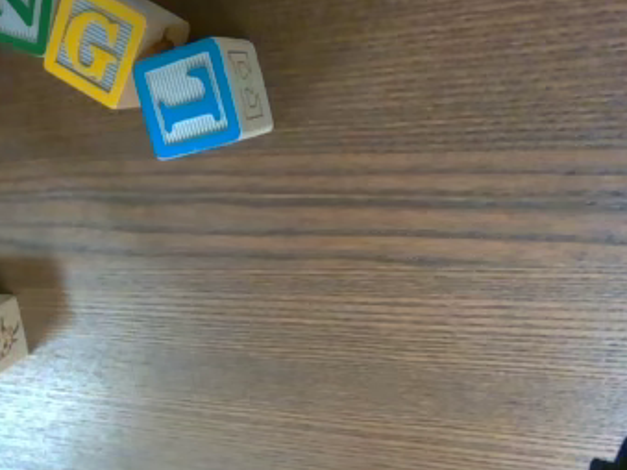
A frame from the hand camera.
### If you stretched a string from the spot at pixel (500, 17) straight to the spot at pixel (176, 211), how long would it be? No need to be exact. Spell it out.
five inches

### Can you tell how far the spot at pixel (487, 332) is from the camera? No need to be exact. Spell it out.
eight inches

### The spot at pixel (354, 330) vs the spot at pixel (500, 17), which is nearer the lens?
the spot at pixel (500, 17)

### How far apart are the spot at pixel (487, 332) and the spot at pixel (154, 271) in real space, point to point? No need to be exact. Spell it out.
five inches

